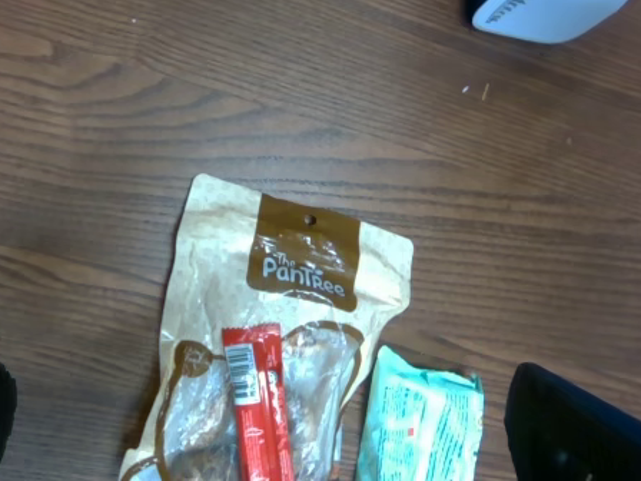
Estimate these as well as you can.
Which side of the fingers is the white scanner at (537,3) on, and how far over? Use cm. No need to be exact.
19 centimeters right
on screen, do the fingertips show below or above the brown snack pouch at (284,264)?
below
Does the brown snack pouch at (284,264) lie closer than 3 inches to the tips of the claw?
no
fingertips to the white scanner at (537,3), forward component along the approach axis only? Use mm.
265 millimeters
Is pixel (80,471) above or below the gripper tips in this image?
below
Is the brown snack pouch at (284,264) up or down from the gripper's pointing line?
down
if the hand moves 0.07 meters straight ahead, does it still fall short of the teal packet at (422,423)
yes
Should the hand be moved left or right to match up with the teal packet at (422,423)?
right
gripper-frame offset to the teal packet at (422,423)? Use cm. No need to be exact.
10 centimeters right, 17 centimeters down, 13 centimeters forward
